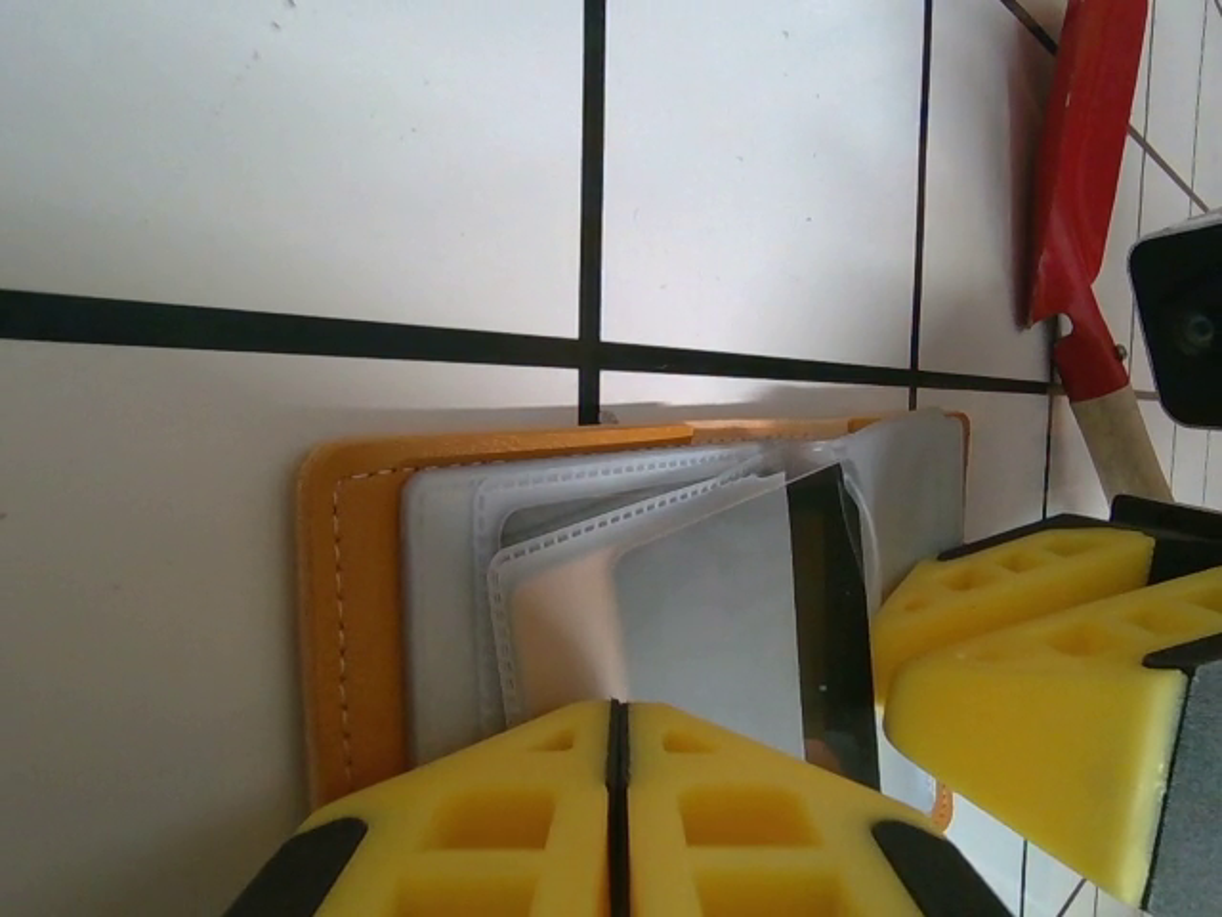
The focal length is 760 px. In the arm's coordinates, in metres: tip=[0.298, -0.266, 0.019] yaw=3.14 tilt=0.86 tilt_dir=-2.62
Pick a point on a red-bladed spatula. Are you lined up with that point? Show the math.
Red-bladed spatula: at (1104, 48)
Where the gripper would land if it went straight down: (550, 709)
Gap right in the image ≈ 0.179 m
Gap up in the image ≈ 0.137 m
Image right, in the arm's axes = (cos(yaw), sin(yaw)) = (cos(3.14), sin(3.14)) = (-1.000, 0.002)
Image up, in the arm's axes = (-sin(yaw), cos(yaw)) = (-0.002, -1.000)
Move = gap right × image right + gap up × image up = 0.179 × (-1.000, 0.002) + 0.137 × (-0.002, -1.000) = (-0.179, -0.137) m
New position = tip + move = (0.298, -0.266) + (-0.179, -0.137) = (0.119, -0.403) m
Length of the move = √((-0.179)² + (-0.137)²) = 0.225 m
Lined up (within 0.02 m)? 0.225 ≥ 0.02, so no
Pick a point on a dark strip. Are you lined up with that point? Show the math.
Dark strip: at (587, 228)
Where the gripper would land if it went straight down: (550, 709)
Gap right in the image ≈ 0.006 m
Gap up in the image ≈ 0.065 m
Image right, in the arm's axes = (cos(yaw), sin(yaw)) = (cos(3.14), sin(3.14)) = (-1.000, 0.002)
Image up, in the arm's axes = (-sin(yaw), cos(yaw)) = (-0.002, -1.000)
Move = gap right × image right + gap up × image up = 0.006 × (-1.000, 0.002) + 0.065 × (-0.002, -1.000) = (-0.006, -0.065) m
New position = tip + move = (0.298, -0.266) + (-0.006, -0.065) = (0.292, -0.331) m
Length of the move = √((-0.006)² + (-0.065)²) = 0.065 m
Lined up (within 0.02 m)? 0.065 ≥ 0.02, so no
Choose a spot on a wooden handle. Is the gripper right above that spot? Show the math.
Wooden handle: at (1114, 428)
Where the gripper would land if it went straight down: (550, 709)
Gap right in the image ≈ 0.208 m
Gap up in the image ≈ 0.034 m
Image right, in the arm's axes = (cos(yaw), sin(yaw)) = (cos(3.14), sin(3.14)) = (-1.000, 0.002)
Image up, in the arm's axes = (-sin(yaw), cos(yaw)) = (-0.002, -1.000)
Move = gap right × image right + gap up × image up = 0.208 × (-1.000, 0.002) + 0.034 × (-0.002, -1.000) = (-0.208, -0.034) m
New position = tip + move = (0.298, -0.266) + (-0.208, -0.034) = (0.090, -0.300) m
Length of the move = √((-0.208)² + (-0.034)²) = 0.211 m
Lined up (within 0.02 m)? 0.211 ≥ 0.02, so no
